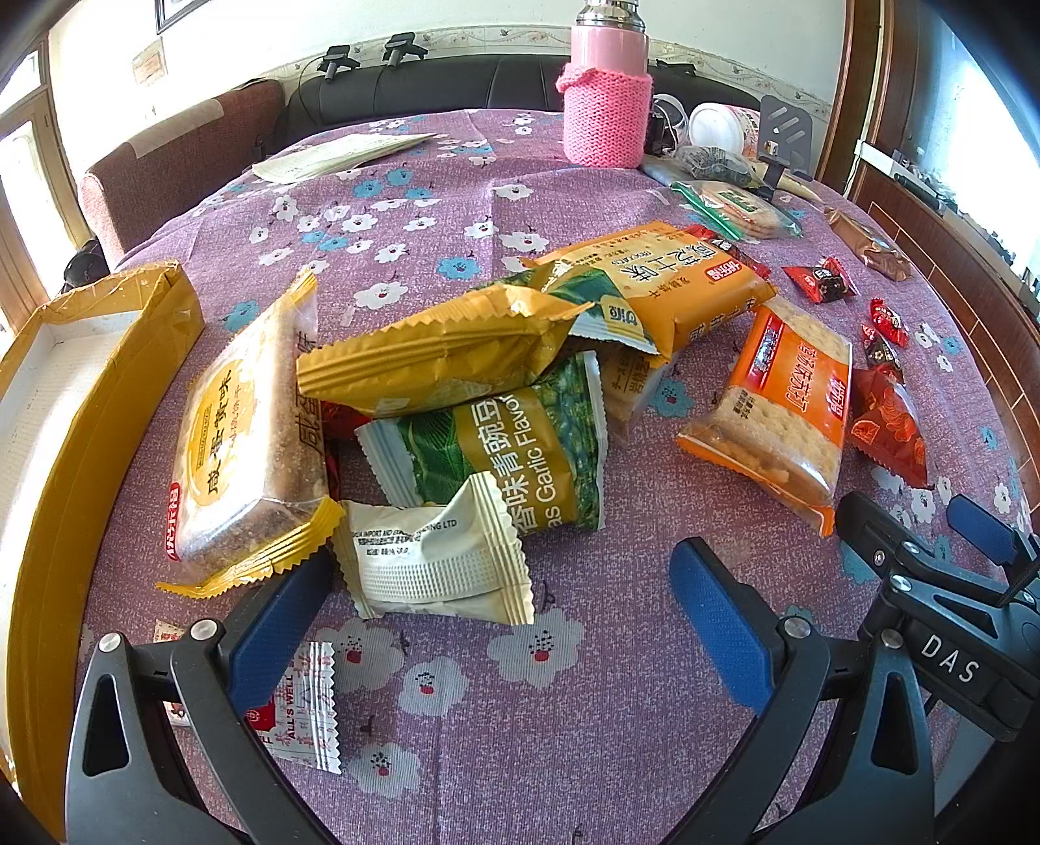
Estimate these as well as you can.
breadth of the yellow cake packet @ column 485, row 341: 25 millimeters
nearer of the yellow cake packet @ column 485, row 341 and the orange cracker pack @ column 774, row 426: The yellow cake packet
true distance the white packet @ column 453, row 558 to the yellow cake packet @ column 485, row 341: 49 millimeters
